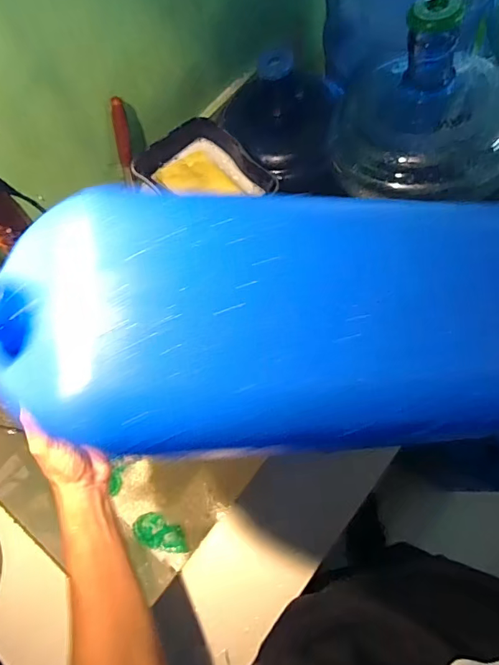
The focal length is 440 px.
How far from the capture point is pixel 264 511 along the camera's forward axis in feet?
2.096

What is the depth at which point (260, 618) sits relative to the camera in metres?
0.583

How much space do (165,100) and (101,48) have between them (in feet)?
0.557

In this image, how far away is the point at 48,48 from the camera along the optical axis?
539 millimetres

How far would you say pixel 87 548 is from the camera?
1.387 feet

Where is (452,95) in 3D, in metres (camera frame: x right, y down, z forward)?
(0.251, -0.294, 0.550)

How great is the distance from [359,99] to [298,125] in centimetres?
17.4

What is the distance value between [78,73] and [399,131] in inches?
16.75

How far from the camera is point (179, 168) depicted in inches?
29.28

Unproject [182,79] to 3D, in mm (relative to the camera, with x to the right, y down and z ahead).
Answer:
(-114, -431, 756)

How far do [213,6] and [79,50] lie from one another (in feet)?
0.866

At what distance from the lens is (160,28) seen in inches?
25.63

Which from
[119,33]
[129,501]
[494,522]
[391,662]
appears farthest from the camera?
[494,522]

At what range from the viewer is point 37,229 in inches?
10.08

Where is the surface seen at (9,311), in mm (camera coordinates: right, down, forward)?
(-131, -11, 242)

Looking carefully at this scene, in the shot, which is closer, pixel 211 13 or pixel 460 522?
pixel 211 13

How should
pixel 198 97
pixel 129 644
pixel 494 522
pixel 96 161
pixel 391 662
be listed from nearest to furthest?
pixel 391 662
pixel 129 644
pixel 96 161
pixel 198 97
pixel 494 522

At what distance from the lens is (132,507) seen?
96.5cm

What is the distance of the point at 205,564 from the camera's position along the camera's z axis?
605 millimetres

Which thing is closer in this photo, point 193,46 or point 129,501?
point 193,46

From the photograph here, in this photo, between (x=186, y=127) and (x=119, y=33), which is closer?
(x=119, y=33)

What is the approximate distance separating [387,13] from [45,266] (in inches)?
28.28

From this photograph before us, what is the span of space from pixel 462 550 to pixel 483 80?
1.571 m
